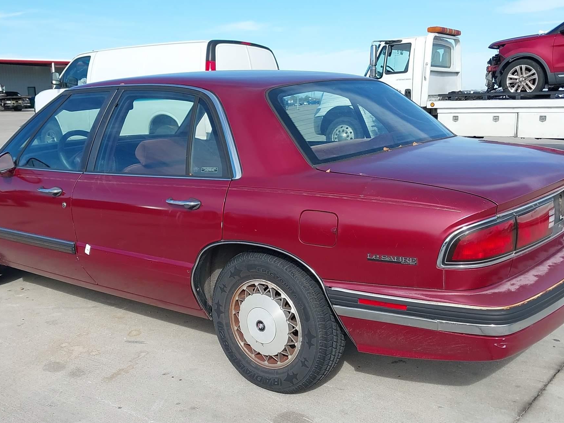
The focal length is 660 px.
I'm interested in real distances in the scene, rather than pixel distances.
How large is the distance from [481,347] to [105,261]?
2229 millimetres

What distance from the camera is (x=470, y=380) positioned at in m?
3.43

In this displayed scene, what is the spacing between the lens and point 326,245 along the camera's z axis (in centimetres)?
292

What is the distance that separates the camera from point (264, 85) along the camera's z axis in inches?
139

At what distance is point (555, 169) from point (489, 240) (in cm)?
84

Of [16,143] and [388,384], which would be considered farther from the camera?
[16,143]

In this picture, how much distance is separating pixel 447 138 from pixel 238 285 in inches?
62.6

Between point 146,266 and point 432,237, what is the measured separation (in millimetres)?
1719

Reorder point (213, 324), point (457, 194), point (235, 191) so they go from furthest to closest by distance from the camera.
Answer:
point (213, 324) → point (235, 191) → point (457, 194)

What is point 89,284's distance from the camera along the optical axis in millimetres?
4170

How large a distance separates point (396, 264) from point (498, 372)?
3.91ft

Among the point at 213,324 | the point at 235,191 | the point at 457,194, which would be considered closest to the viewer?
the point at 457,194

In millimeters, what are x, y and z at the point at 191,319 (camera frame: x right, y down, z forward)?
(-611, 728, 4394)

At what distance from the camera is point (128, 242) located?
3717mm

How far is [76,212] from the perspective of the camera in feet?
13.0

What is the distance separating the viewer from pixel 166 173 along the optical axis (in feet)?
11.8

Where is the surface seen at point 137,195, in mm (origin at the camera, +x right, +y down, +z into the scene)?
(-799, -89, 3631)

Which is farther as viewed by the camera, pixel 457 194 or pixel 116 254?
pixel 116 254

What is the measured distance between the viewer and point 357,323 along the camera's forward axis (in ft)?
9.58

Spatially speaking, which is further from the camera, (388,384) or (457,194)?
(388,384)

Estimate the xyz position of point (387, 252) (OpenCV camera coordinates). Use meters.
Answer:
(0.45, 0.17, 2.77)

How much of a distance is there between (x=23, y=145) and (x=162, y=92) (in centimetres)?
128

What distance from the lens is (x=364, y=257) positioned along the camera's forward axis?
283cm
